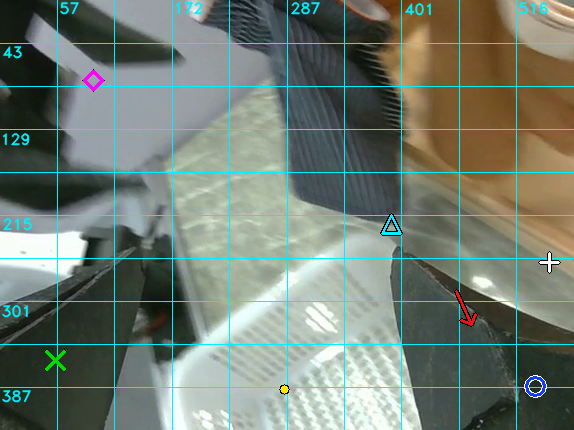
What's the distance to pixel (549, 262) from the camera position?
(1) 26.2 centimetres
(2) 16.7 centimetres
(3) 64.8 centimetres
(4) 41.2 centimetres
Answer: 4
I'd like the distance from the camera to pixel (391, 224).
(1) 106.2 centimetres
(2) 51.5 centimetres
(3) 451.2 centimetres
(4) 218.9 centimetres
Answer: 2
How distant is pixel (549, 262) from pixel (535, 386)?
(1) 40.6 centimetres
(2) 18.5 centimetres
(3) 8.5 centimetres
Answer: 1
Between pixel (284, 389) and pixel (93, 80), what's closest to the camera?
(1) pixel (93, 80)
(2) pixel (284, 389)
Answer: 2
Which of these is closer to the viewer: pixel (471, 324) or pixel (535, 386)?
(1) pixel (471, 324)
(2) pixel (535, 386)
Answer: 2
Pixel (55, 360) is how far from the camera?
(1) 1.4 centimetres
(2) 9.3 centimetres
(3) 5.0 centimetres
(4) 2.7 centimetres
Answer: 2
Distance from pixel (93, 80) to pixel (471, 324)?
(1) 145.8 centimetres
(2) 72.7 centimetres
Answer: 2
